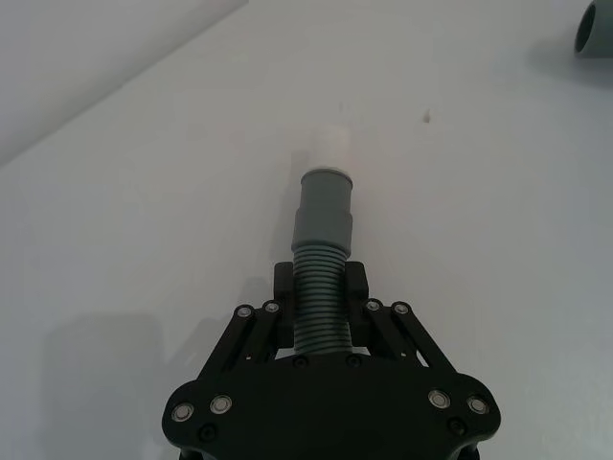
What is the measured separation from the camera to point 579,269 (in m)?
0.170

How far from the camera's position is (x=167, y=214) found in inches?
8.32

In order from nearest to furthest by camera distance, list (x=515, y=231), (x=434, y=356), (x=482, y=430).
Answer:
1. (x=482, y=430)
2. (x=434, y=356)
3. (x=515, y=231)

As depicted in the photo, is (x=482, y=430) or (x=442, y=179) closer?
(x=482, y=430)

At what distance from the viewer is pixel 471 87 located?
226 mm

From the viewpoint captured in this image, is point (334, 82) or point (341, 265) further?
point (334, 82)

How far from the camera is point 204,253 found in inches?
7.91

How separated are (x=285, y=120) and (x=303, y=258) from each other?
11.3cm

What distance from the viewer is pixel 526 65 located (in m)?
0.231

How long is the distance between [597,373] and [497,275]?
5.2cm

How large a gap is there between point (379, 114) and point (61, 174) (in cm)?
19.9

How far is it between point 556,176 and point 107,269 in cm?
24.0

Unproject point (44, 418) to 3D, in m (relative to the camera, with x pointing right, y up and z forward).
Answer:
(-0.119, -0.085, 0.170)

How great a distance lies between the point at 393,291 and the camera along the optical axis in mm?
173

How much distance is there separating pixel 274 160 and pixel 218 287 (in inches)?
3.22

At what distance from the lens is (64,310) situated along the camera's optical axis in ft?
0.633

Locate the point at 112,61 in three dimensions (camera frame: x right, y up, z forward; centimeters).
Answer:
(-14.6, 12.9, 28.3)

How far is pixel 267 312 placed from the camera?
13.9cm

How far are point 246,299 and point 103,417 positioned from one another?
0.268ft

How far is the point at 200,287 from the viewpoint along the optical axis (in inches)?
7.59

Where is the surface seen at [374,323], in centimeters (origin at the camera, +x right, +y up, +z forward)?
(2.4, -3.2, 13.3)

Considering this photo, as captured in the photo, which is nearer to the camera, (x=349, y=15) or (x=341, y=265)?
(x=341, y=265)

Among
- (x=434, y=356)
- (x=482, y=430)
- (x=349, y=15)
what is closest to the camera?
(x=482, y=430)
